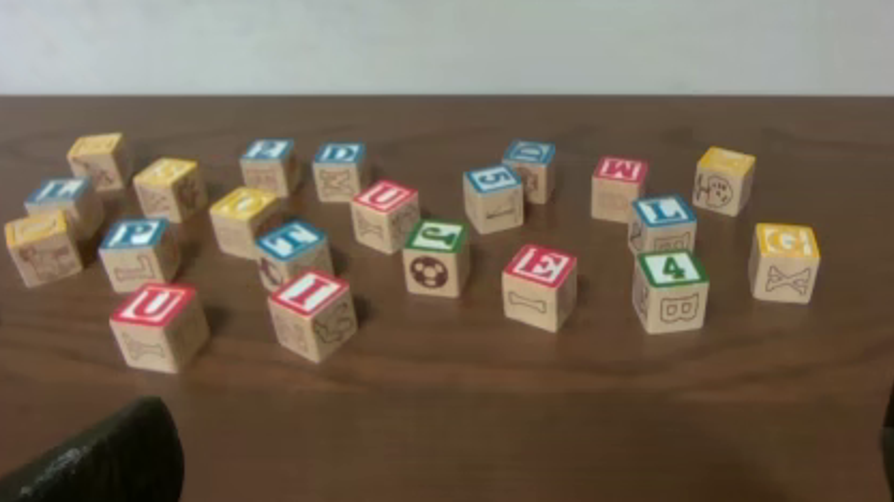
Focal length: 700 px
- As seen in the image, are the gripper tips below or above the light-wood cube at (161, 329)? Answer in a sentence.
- The gripper tips appear below the light-wood cube at (161, 329) in the image.
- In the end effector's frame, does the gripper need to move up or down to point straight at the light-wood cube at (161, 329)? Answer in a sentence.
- In the gripper's frame, pointing straight at the light-wood cube at (161, 329) requires the gripper to move down.
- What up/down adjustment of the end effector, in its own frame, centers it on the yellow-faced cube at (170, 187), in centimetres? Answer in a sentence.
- For the arm to point straight at the yellow-faced cube at (170, 187), its up/down shift in the gripper's frame is 10.8 cm down.
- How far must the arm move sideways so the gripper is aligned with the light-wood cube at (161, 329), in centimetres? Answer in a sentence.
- Centering the tool tip on the light-wood cube at (161, 329) calls for a sideways translation of 16.6 cm left.
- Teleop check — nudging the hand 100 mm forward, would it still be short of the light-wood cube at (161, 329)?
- yes
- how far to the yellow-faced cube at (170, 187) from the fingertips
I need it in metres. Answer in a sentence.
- The gap between the jaw tips and the yellow-faced cube at (170, 187) is about 0.410 m.
